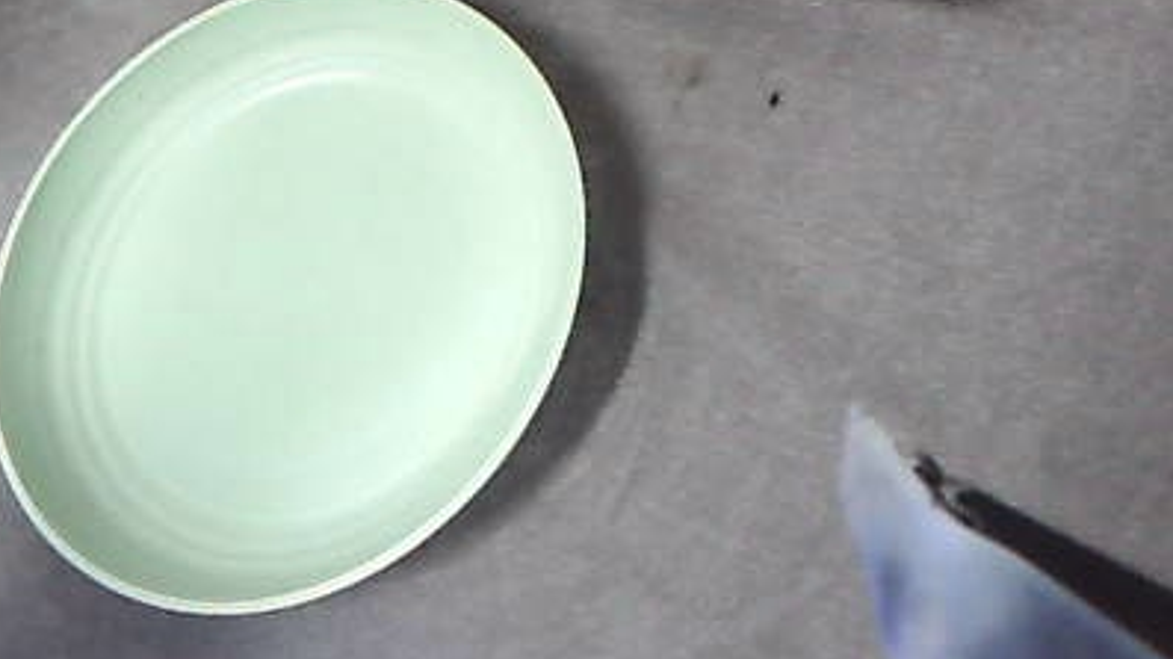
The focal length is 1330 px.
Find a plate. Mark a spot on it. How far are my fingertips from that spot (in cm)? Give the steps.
Where the fingertips would meet: pixel (400, 471), depth: about 13.4 cm
Plate: pixel (291, 285), depth: about 41.0 cm
Forward = object depth - fingertip depth = 41.0 - 13.4 = 27.6 cm
Right of the fingertips: about -3.4 cm
Down from the fingertips: about -0.4 cm
Distance = sqrt(forward^2 + right^2 + down^2) = sqrt(27.6^2 + (-3.4)^2 + (-0.4)^2) = 27.8 cm
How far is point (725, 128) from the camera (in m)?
0.381
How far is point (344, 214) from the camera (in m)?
0.412
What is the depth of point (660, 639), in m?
0.334
